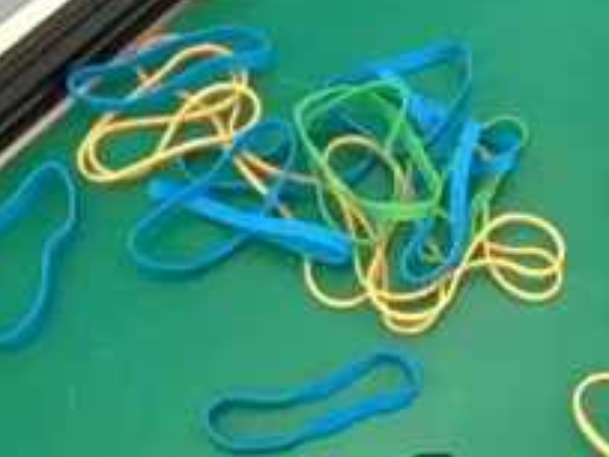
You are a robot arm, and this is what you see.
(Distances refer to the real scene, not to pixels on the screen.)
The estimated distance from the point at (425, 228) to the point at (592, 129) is 3.7 in.
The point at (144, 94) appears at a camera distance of 16.2 in.
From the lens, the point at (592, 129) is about 15.9 in away.
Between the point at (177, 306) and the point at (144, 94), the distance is 3.6 in.
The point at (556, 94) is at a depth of 16.3 in.
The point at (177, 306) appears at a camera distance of 14.7 in.
